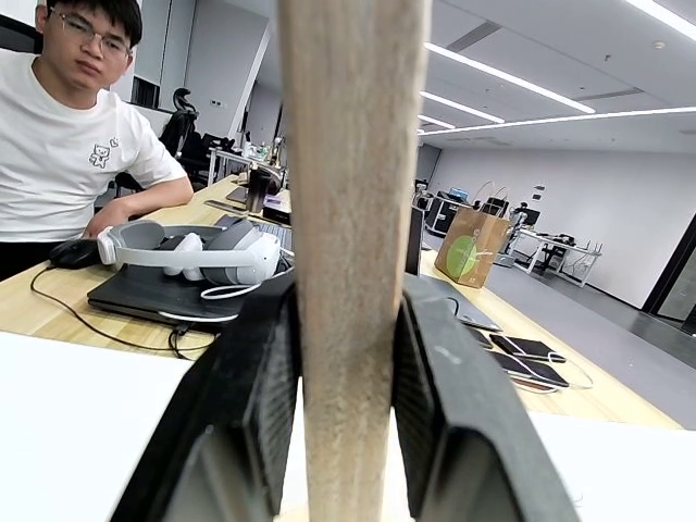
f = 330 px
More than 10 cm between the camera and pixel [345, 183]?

Nope.

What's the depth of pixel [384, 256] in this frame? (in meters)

About 0.066 m from the camera.

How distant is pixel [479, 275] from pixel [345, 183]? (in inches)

I get 51.5 in.

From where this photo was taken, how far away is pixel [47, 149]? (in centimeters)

It's 81.4 cm away.

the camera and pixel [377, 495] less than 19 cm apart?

Yep.

